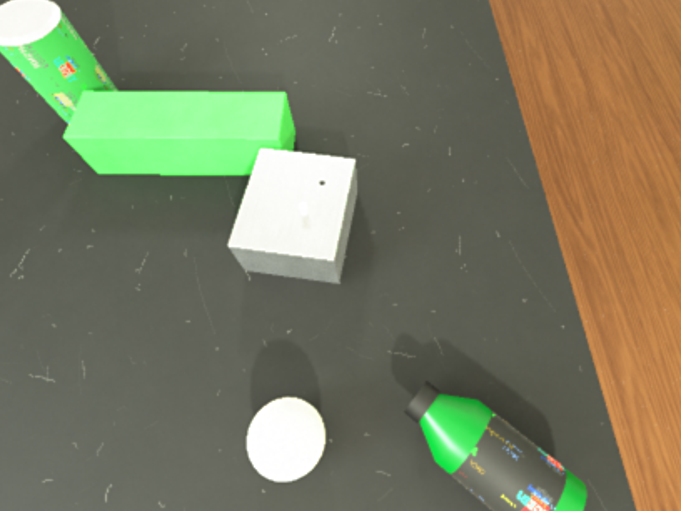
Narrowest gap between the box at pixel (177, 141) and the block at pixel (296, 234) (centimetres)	0.7
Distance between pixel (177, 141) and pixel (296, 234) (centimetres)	16.1
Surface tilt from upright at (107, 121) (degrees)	90
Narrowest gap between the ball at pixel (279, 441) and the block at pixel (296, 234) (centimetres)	11.0
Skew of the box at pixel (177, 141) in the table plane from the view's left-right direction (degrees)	3
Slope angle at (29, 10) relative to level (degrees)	0
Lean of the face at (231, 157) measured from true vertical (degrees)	0
